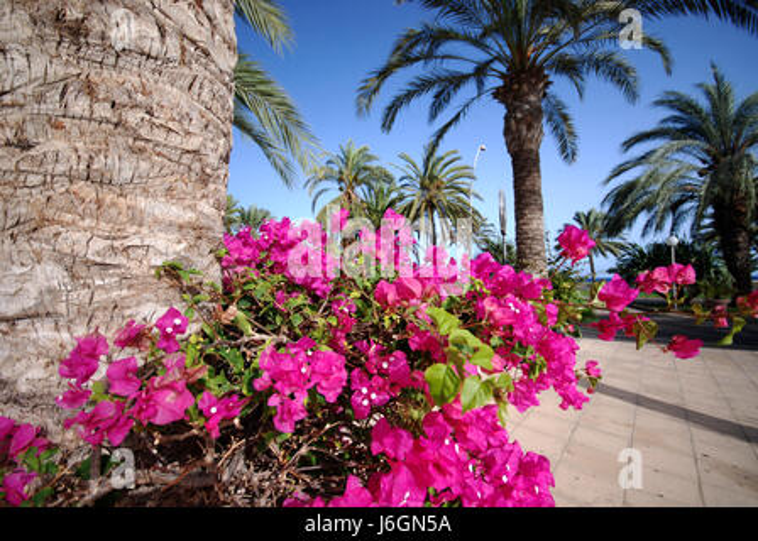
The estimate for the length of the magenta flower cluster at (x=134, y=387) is 16.7 centimetres.
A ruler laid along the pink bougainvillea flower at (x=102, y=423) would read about 5.9 centimetres.
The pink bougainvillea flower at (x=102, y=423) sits 35.0 centimetres from the camera.
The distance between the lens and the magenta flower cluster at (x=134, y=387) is 35.3 centimetres.
